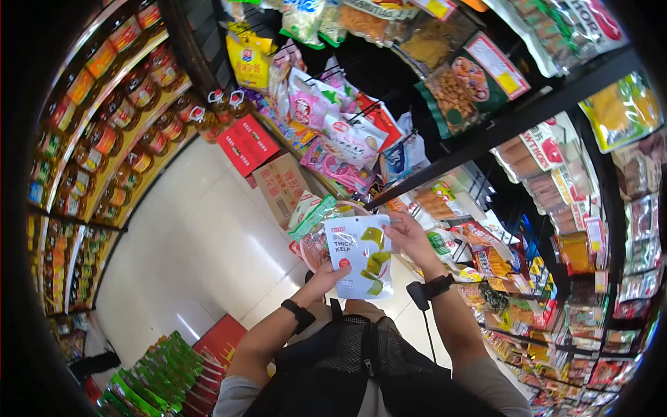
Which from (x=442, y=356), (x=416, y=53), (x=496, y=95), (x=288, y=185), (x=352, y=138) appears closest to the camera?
(x=496, y=95)

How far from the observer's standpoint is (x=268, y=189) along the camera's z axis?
1.07m

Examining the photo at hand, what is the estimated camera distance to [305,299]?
1.544ft

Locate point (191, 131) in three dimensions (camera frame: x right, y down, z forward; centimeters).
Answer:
(-113.2, -55.9, 113.2)

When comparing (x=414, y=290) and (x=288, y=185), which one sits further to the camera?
(x=288, y=185)

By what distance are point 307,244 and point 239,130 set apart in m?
0.91

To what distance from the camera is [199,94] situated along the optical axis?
1.14m

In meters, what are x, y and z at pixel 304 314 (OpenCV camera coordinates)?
(-0.110, 0.248, 0.458)

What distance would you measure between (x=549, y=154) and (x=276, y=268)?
1.42 meters

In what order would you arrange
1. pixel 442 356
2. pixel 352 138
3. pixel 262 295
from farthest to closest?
pixel 262 295 > pixel 352 138 > pixel 442 356

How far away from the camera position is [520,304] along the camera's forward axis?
689 millimetres

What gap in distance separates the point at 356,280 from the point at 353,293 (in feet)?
0.15

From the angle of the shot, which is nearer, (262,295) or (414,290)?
(414,290)

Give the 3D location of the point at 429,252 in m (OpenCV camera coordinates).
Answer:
(0.166, 0.089, 0.422)

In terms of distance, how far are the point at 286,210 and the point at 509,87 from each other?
3.459 ft

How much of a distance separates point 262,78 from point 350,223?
0.87 metres

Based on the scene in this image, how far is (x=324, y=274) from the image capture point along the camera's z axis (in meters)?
0.52

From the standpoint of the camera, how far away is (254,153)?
1.14m

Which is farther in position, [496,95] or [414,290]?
[414,290]

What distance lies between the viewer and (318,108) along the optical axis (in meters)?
0.74

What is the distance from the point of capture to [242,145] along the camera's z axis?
1.13m

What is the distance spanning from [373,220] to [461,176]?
33.3cm

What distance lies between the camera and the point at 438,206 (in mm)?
661
